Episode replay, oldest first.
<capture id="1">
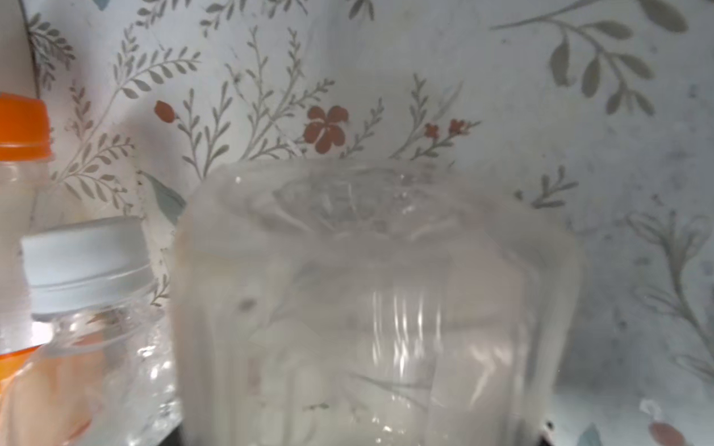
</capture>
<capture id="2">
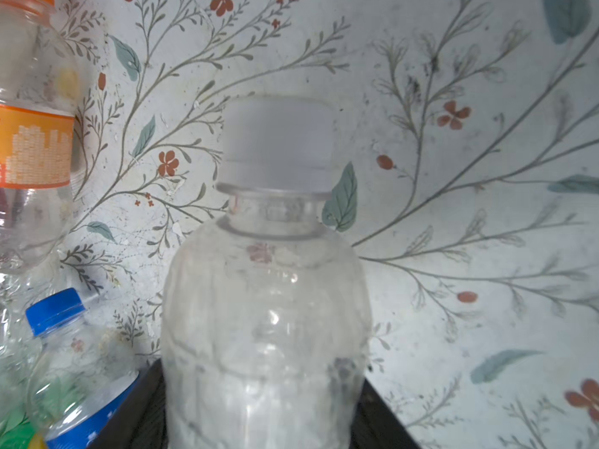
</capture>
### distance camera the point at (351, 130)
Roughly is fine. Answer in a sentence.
I'd estimate 147 mm.

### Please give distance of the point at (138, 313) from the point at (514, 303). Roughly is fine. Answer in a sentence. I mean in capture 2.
It's about 217 mm.

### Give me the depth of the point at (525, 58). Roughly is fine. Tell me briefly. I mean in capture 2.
Roughly 131 mm.

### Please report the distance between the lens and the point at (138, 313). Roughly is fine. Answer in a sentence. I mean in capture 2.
The camera is 193 mm from the point at (138, 313).

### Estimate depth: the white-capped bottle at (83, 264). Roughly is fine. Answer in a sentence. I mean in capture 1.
It's about 99 mm away.

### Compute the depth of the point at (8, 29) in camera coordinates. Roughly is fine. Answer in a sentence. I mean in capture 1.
The depth is 148 mm.

